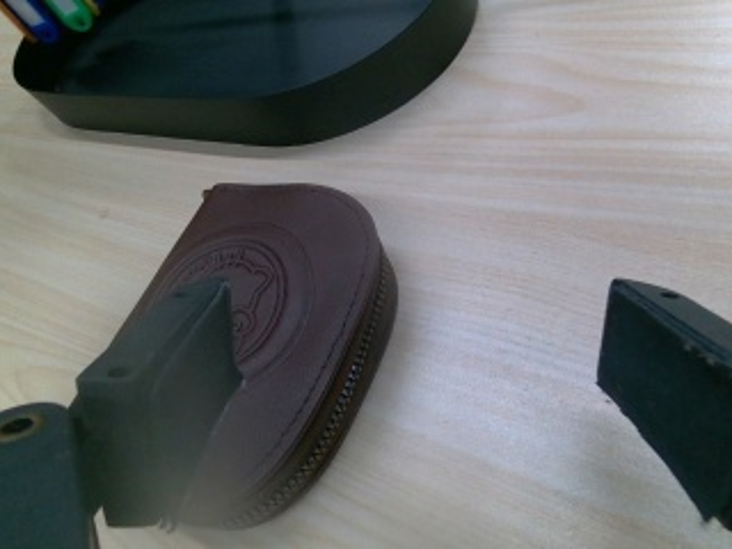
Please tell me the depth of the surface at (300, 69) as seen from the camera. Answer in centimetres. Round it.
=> 25 cm
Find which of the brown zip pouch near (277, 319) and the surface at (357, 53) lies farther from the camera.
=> the surface at (357, 53)
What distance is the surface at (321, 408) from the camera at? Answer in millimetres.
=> 132 mm
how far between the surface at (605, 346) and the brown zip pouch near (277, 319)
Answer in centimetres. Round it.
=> 9 cm
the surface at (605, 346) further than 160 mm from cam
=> no
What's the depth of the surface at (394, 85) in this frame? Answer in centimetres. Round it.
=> 21 cm
